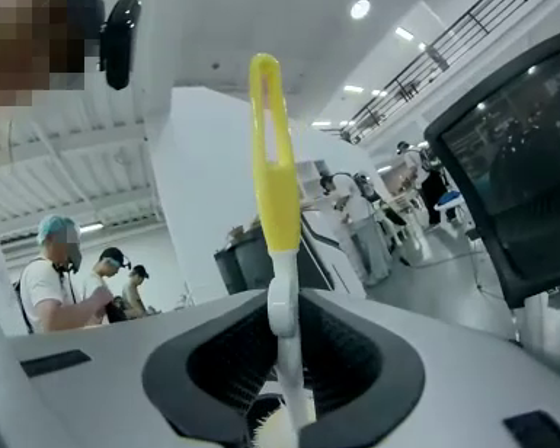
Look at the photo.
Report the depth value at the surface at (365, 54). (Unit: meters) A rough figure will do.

4.64 meters

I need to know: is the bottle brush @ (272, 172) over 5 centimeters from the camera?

yes

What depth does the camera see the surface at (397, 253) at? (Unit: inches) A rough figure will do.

119 inches

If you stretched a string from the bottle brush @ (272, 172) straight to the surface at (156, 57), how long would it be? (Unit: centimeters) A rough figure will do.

175 centimeters

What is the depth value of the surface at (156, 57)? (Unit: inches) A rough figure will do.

45 inches

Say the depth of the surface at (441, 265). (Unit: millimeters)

1855 millimeters

